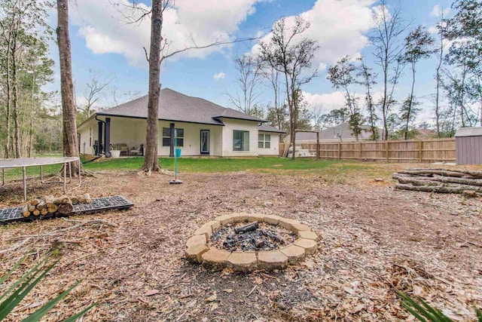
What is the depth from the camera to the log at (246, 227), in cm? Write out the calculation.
Edges: (234, 232), (258, 224)
True span across the line of sight ~ 29.0 cm
Span in pixels = sqrt((258 - 234)**2 + (232 - 224)**2) = 25 px
Focal length ~ 220 px
Distance from the camera = focal length * true span / span in pixels = 220 * 29.0 / 25 = 255.2 cm
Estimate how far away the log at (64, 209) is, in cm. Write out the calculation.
Edges: (57, 208), (73, 208)
True span across the line of sight ~ 23.2 cm
Span in pixels = 73 - 57 = 16 px
Distance from the camera = focal length * true span / span in pixels = 220 * 23.2 / 16 = 319.0 cm
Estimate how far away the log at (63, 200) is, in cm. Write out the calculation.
Edges: (53, 201), (70, 199)
True span across the line of sight ~ 25.3 cm
Span in pixels = sqrt((70 - 53)**2 + (201 - 199)**2) = 17 px
Distance from the camera = focal length * true span / span in pixels = 220 * 25.3 / 17 = 327.4 cm
